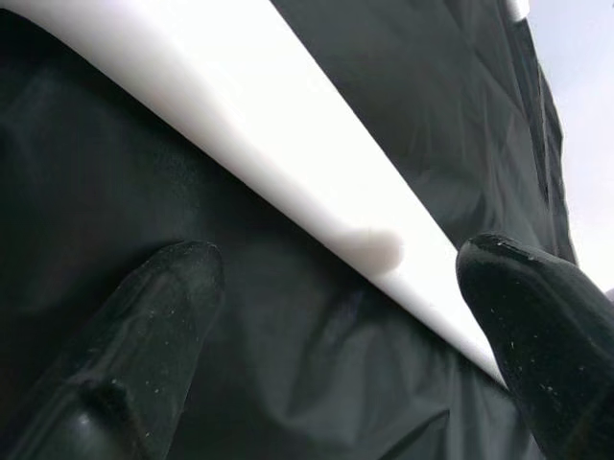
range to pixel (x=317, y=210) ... 11 cm
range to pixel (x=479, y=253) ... 9 cm
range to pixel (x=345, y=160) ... 11 cm
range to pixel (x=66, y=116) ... 8 cm
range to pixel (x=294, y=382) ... 13 cm
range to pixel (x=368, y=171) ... 12 cm
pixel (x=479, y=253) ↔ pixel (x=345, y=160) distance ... 4 cm
